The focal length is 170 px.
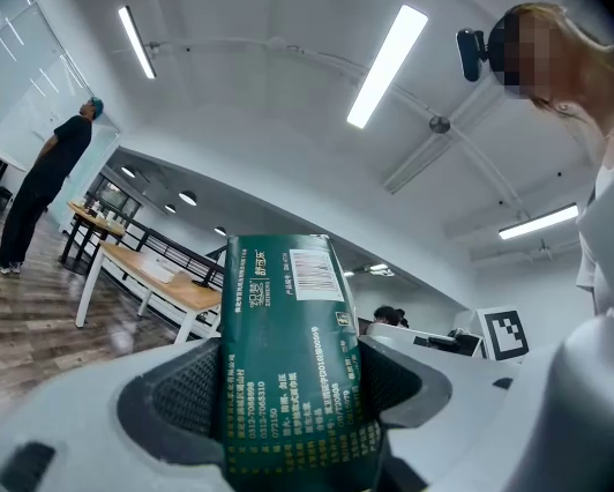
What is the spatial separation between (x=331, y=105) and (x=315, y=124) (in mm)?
441

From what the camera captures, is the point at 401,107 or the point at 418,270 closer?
the point at 401,107

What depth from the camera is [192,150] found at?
2437 millimetres

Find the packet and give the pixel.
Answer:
(291, 364)

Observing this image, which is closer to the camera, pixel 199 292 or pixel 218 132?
pixel 199 292

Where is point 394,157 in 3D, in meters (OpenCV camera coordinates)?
(1.448, -1.453, 2.596)

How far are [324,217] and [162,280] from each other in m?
2.176

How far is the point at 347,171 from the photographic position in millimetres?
2876

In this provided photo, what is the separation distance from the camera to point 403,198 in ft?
9.735

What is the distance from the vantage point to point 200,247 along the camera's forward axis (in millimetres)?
7110

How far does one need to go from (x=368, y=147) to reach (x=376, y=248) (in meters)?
1.672

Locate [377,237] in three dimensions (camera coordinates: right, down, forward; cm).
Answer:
(113.8, -14.3, 272.5)

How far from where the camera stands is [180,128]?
2505 millimetres

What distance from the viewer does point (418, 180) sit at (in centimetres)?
273.7

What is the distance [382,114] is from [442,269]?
2838 mm

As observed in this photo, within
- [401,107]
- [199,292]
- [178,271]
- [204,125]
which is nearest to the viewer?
[199,292]

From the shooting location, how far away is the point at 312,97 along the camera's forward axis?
224.8 cm

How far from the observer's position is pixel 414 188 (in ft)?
9.669
